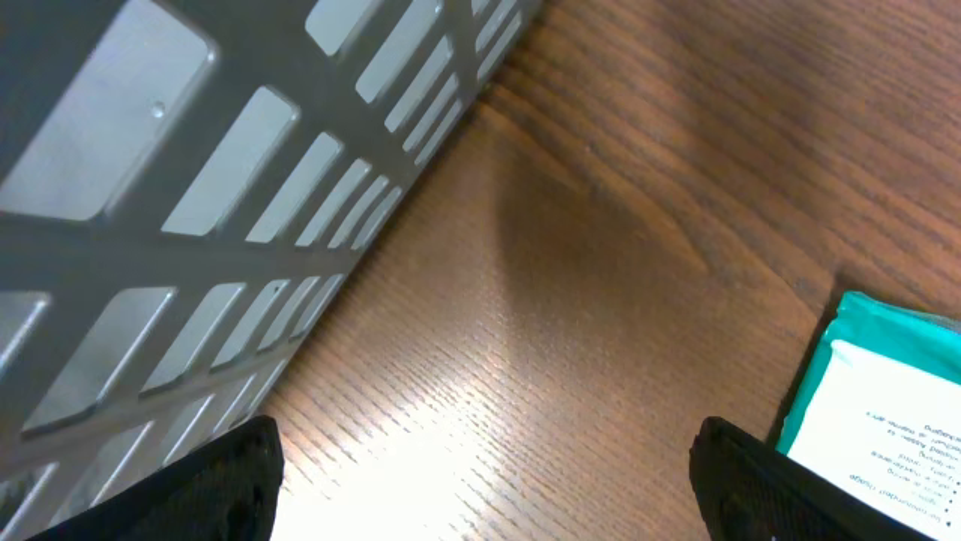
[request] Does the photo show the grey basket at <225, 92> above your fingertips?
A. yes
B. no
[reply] A
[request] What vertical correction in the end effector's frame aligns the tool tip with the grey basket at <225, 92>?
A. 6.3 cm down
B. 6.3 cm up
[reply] B
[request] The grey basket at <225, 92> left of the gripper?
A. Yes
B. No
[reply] A
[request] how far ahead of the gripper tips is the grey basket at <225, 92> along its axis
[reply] 1.7 cm
